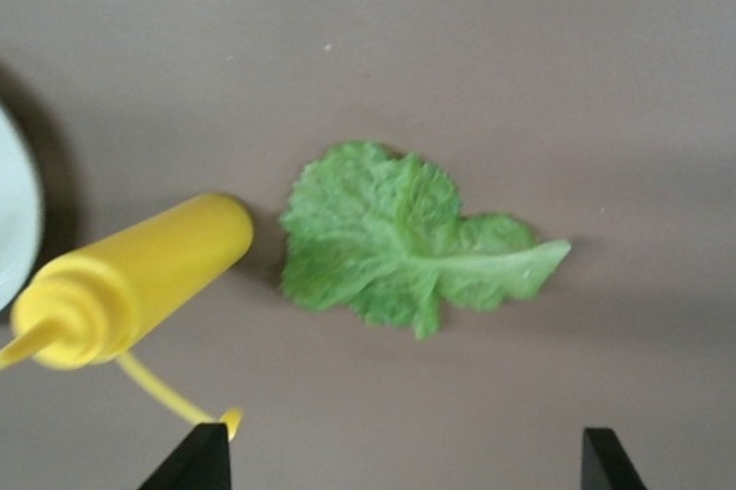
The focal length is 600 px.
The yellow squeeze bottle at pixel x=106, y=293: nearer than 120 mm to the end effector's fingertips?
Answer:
Nope.
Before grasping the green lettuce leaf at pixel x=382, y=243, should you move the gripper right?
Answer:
Nope.
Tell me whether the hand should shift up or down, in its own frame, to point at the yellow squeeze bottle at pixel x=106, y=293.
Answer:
Move up.
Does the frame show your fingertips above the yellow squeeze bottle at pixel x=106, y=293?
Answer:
Nope.
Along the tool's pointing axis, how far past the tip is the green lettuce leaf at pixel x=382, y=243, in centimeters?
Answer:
About 19.5 cm, forward only.
